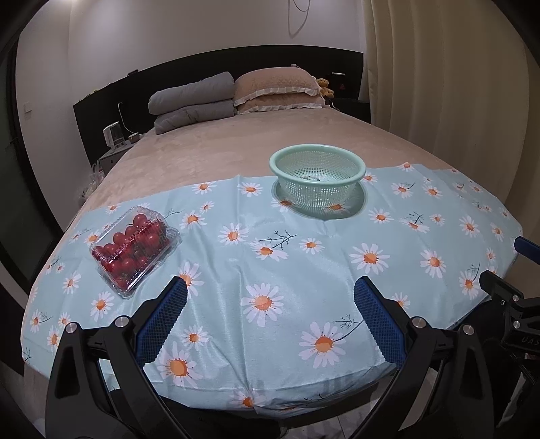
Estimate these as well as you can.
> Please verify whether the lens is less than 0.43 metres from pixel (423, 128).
nope
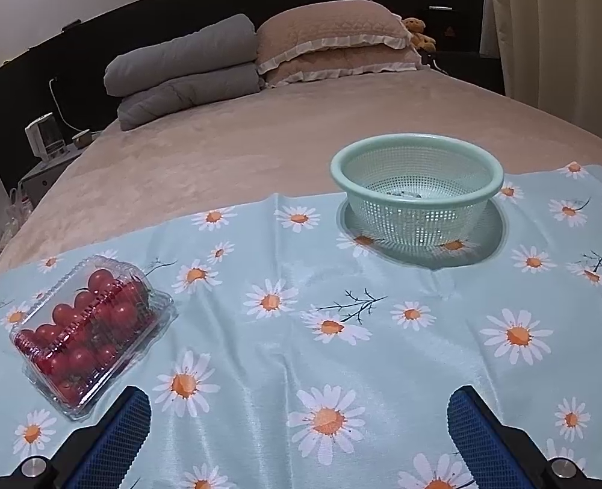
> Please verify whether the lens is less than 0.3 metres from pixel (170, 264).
nope
